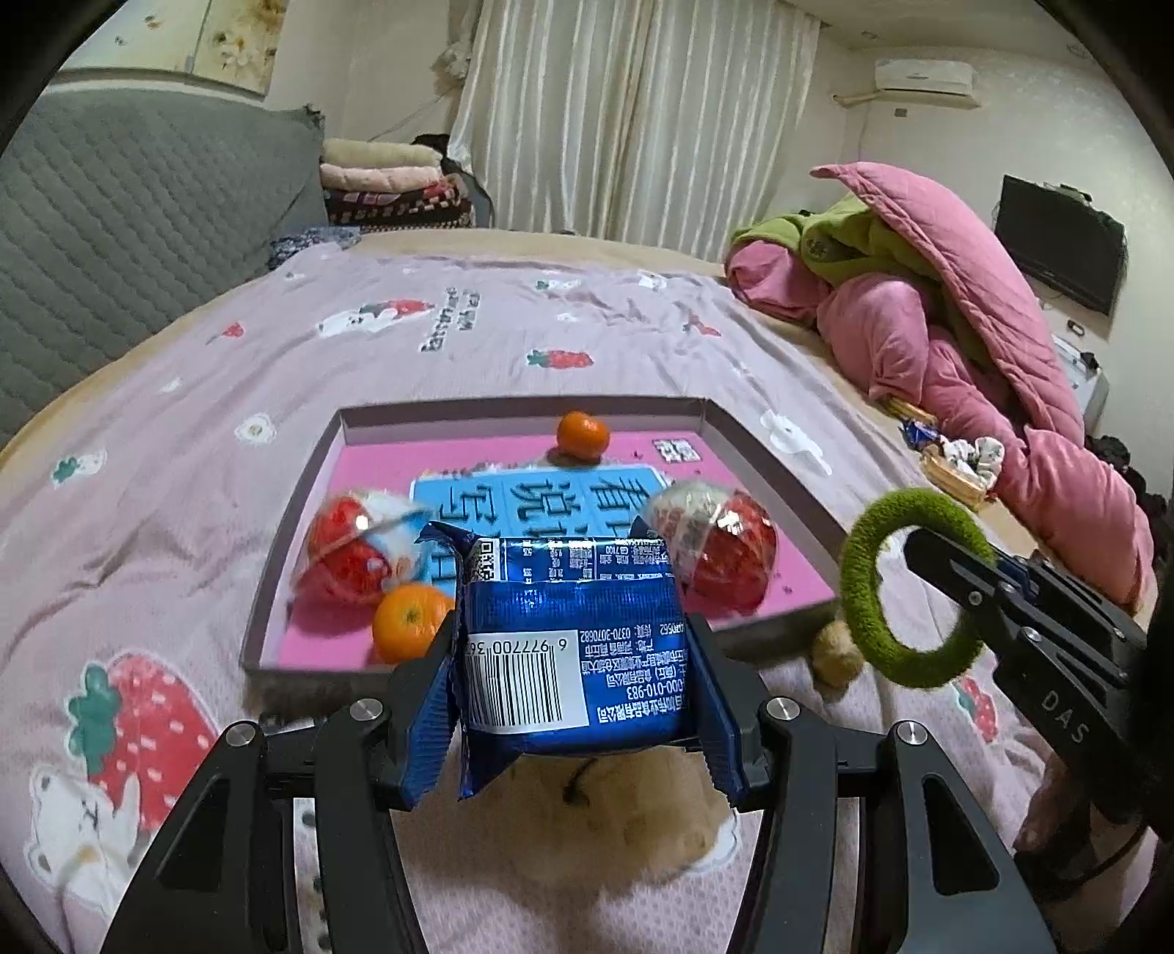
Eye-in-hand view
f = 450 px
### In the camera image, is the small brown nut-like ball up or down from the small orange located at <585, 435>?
down

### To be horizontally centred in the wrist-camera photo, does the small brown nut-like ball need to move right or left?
left

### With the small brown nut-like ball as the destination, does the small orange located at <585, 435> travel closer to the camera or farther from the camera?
closer

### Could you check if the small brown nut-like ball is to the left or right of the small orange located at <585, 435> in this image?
right

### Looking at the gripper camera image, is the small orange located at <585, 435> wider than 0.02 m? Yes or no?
yes

